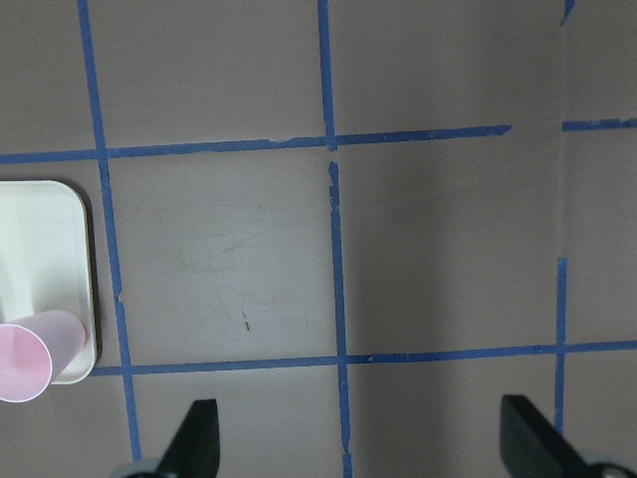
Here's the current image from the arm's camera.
### In this picture, the pink cup located at (x=23, y=358) is left of the gripper or right?
A: left
B: right
A

### How far back from the lens is the pink cup located at (x=23, y=358)?
A: 134 mm
B: 250 mm
C: 465 mm
C

